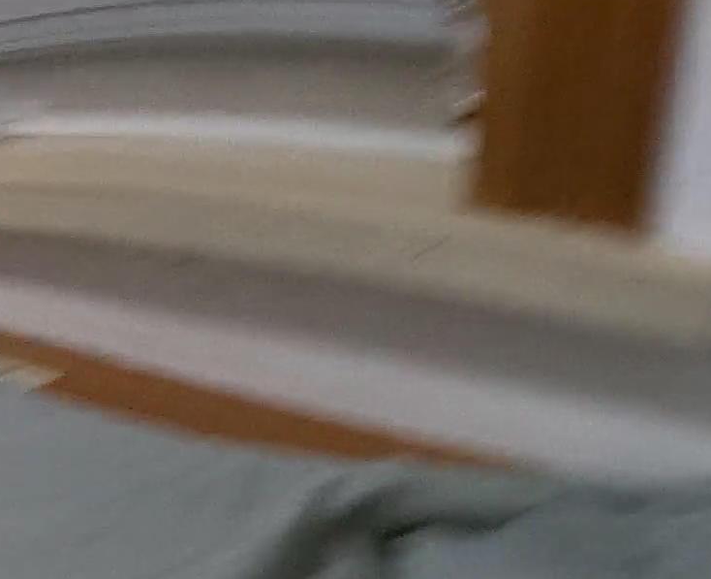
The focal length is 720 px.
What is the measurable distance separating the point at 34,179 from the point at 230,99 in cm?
11.4

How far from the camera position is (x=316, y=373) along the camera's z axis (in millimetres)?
323

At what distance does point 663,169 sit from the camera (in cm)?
25.0

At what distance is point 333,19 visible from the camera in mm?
330

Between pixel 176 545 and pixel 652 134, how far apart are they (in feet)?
0.72

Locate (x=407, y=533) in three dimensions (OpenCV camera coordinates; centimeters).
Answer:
(1.7, 8.4, 23.9)

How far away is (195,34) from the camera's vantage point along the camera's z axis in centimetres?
36.0

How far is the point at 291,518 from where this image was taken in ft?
0.77

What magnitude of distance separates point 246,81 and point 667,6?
0.22 m

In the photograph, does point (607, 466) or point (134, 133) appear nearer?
point (607, 466)

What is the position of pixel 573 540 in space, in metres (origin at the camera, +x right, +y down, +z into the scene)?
(0.077, 0.088, 0.235)

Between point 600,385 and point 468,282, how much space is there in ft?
0.26

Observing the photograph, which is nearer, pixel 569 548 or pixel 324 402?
pixel 569 548

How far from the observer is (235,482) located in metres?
0.26

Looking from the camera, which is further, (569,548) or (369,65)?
(369,65)

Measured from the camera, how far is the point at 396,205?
10.29 inches

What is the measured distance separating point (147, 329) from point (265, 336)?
0.08 meters

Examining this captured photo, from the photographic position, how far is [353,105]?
13.99 inches

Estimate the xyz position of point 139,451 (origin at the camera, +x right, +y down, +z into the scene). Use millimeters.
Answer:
(-89, 61, 278)

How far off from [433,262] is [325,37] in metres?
0.15

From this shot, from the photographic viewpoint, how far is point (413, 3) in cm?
31.1
